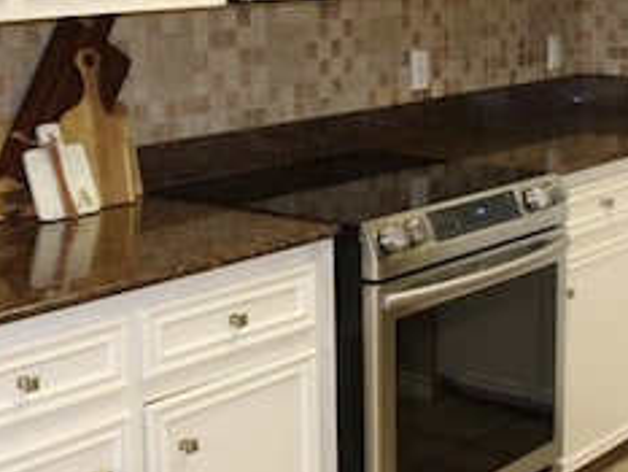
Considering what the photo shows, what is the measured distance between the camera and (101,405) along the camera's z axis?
8.24 ft

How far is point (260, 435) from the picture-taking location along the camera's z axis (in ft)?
9.30

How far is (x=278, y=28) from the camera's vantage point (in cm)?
367

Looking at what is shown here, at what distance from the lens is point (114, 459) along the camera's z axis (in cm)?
255

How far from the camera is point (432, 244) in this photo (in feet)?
10.1

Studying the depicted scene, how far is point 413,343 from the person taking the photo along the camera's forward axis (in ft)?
10.1

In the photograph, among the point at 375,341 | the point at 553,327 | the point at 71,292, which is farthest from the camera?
the point at 553,327

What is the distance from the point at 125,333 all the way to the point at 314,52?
146 cm

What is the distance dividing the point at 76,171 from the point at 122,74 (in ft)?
0.85

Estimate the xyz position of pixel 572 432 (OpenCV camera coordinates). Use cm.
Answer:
(71, 54, 386)

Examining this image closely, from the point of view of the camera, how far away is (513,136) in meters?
4.14

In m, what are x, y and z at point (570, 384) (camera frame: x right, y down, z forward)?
(0.70, 0.40, 3.82)

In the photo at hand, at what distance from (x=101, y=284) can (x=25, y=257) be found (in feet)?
0.91

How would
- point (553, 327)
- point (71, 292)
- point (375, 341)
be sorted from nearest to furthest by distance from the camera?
point (71, 292), point (375, 341), point (553, 327)

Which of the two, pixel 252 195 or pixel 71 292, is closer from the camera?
pixel 71 292

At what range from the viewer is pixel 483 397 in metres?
3.32

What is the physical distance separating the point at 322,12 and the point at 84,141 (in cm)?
95

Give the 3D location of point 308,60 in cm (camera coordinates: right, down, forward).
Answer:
(-1, -48, 377)

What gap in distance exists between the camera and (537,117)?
454 cm

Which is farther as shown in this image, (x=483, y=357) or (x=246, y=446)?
(x=483, y=357)

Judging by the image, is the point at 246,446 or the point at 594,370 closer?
the point at 246,446

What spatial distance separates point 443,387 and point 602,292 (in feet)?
2.97

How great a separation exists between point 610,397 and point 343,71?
1.21 meters
